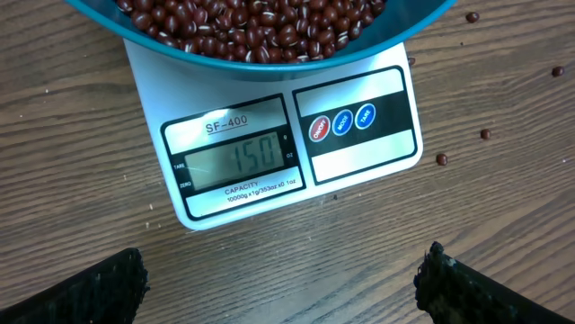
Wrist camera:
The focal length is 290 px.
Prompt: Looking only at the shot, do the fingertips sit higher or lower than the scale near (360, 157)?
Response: lower

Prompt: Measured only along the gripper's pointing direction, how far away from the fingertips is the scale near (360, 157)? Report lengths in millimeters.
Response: 87

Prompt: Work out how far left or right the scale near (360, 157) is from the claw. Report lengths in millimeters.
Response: right by 43

